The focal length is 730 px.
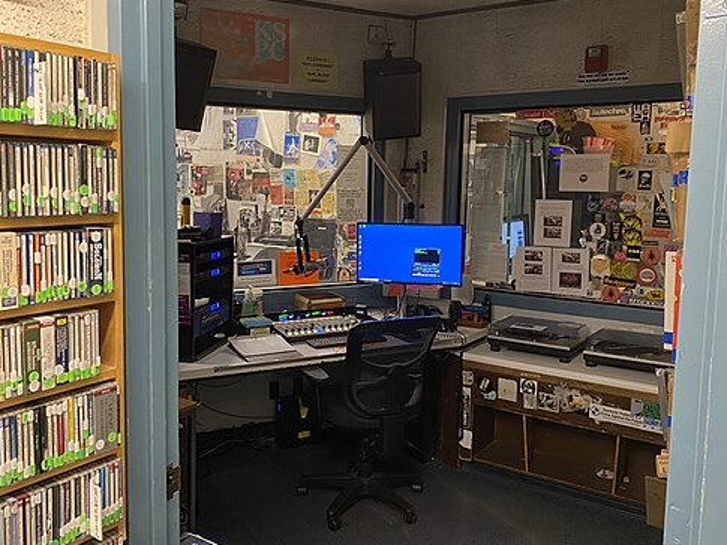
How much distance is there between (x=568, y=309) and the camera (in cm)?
414

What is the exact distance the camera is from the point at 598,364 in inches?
144

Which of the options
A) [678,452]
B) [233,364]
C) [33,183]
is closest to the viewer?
[678,452]

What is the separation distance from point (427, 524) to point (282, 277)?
160cm

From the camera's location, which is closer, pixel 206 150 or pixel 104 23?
pixel 104 23

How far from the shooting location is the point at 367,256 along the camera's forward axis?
4.17 metres

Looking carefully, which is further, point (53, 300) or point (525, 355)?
point (525, 355)

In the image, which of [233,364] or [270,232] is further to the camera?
[270,232]

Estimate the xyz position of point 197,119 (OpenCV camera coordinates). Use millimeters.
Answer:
(-775, -716, 3371)

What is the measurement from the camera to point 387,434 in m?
3.45

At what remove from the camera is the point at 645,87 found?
381cm

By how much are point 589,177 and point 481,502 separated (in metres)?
1.82

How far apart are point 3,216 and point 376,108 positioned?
3.26 m

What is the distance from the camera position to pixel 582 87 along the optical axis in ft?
13.1

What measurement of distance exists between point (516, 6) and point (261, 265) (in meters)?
2.06

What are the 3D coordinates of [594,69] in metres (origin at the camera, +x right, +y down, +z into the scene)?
(1.22, -1.08, 3.92)

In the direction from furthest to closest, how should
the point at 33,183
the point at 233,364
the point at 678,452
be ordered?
the point at 233,364
the point at 33,183
the point at 678,452

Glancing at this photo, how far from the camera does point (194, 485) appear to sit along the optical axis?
3062mm

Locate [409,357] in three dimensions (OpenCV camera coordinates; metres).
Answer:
(0.21, 0.39, 3.43)

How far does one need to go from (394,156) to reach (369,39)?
2.37 feet

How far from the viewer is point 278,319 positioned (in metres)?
3.90

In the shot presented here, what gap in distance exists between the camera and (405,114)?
4.35m

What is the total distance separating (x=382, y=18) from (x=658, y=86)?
163 cm
